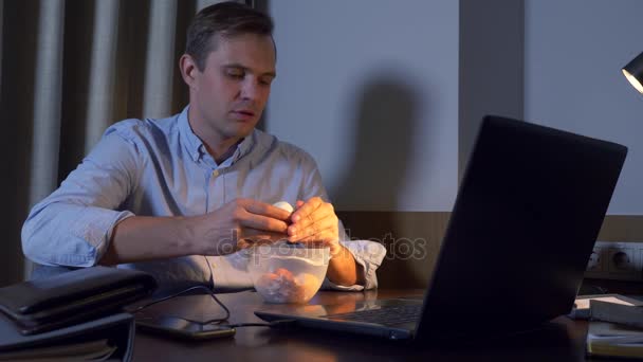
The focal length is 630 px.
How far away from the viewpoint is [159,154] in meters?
1.57

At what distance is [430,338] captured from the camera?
660 mm

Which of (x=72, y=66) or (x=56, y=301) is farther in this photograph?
(x=72, y=66)

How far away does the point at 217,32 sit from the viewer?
1.57 m

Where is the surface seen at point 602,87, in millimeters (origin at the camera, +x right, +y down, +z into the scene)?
(737, -246, 1648)

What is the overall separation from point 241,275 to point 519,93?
0.92 m

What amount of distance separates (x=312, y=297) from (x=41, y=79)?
3.22 ft

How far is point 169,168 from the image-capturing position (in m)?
1.58

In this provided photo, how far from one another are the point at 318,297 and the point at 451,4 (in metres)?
0.86

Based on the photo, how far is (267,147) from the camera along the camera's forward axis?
5.64 feet

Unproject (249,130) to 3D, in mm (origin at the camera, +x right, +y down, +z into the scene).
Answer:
(-183, -127, 1588)

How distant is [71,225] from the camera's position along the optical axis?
1242 mm

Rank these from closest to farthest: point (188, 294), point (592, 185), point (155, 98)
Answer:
point (592, 185) → point (188, 294) → point (155, 98)

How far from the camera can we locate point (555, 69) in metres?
1.73

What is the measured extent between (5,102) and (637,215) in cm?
163

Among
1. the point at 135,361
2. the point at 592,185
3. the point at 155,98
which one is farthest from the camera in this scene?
the point at 155,98

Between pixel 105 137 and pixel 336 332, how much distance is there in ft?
3.36

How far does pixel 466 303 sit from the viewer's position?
0.67 meters

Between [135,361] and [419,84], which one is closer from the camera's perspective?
[135,361]

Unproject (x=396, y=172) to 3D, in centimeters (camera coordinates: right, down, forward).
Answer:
(20, -2, 172)

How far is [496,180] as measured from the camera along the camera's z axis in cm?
63

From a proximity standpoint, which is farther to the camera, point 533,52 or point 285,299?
point 533,52

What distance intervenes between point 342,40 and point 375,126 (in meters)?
0.28
